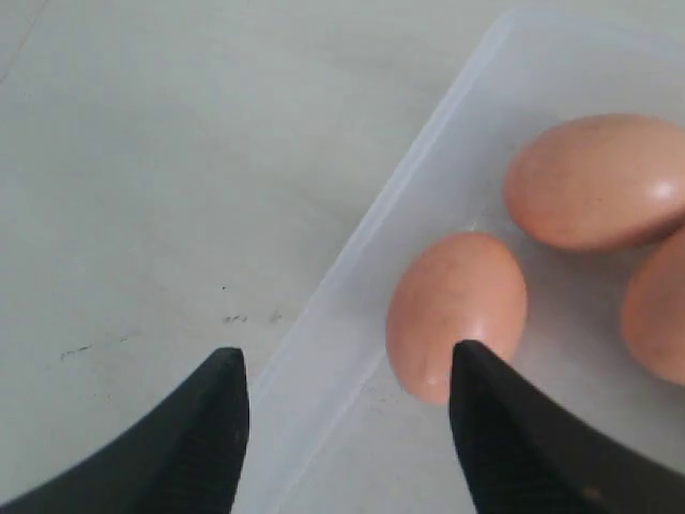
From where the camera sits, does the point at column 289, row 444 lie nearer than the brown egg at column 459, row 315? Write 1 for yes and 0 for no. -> 0
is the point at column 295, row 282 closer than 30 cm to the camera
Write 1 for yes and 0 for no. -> 1
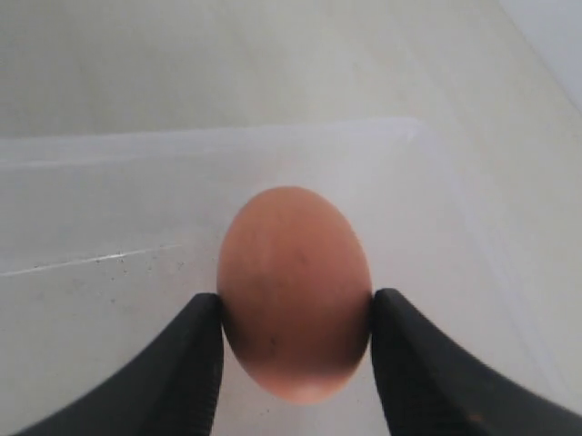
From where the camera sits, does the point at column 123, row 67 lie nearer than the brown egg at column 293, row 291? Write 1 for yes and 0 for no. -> 0
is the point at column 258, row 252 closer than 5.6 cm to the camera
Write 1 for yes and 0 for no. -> 0
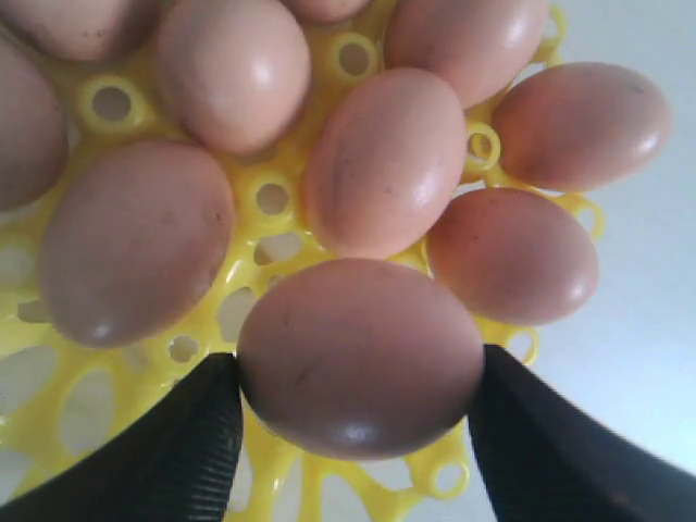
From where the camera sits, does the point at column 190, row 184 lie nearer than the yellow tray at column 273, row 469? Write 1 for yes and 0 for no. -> 1
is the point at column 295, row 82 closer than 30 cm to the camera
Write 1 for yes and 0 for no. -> 1
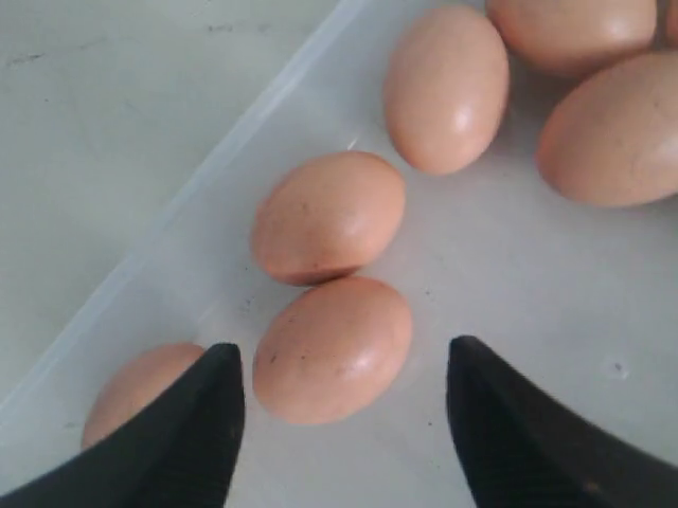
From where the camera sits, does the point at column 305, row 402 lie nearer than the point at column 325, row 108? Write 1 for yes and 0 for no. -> 1
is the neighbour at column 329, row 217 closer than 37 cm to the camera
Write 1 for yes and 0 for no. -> 1
